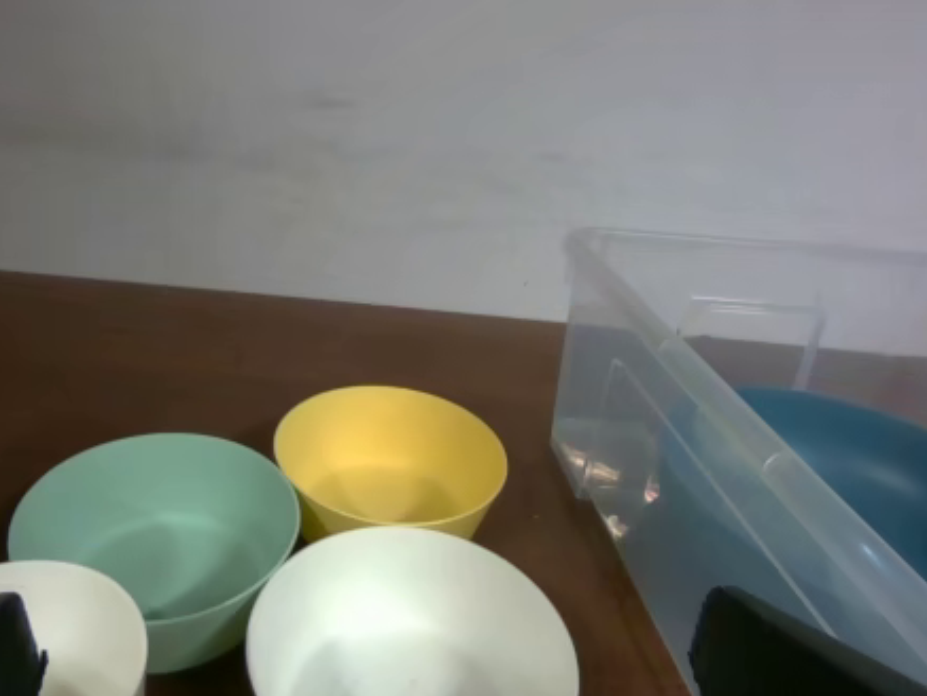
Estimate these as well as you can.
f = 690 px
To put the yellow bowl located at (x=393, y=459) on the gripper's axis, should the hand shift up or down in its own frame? Down.
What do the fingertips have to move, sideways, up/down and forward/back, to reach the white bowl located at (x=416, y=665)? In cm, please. Right by 1.9 centimeters, down by 16.0 centimeters and forward by 13.6 centimeters.
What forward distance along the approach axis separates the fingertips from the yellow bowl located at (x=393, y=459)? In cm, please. 27.7 centimeters.
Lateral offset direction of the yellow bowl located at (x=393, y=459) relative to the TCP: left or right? Right.
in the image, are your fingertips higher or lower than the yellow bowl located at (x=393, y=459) Lower.
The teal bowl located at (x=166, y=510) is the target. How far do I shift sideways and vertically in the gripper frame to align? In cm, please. Left by 10.5 centimeters and down by 13.9 centimeters.
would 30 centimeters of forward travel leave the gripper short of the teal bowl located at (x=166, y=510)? No.
